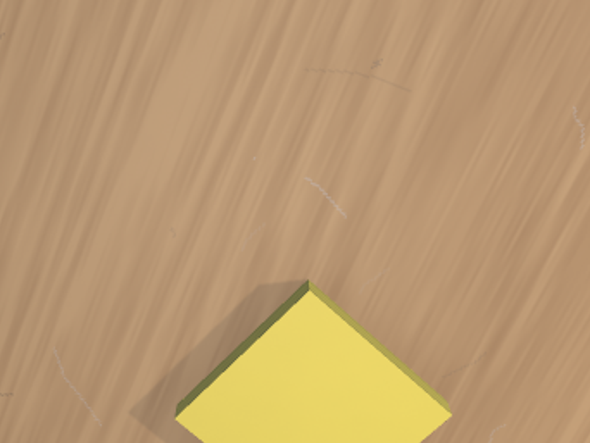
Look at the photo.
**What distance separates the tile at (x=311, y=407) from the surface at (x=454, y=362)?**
1.9in.

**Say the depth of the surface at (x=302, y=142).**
10.8in.

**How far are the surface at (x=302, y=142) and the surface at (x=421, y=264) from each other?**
2.1in.

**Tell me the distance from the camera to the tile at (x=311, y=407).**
11.6in.

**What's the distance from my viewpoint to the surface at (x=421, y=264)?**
11.3in.

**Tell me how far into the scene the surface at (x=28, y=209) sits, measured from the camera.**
10.9in.

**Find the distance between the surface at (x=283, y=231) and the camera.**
11.1in.

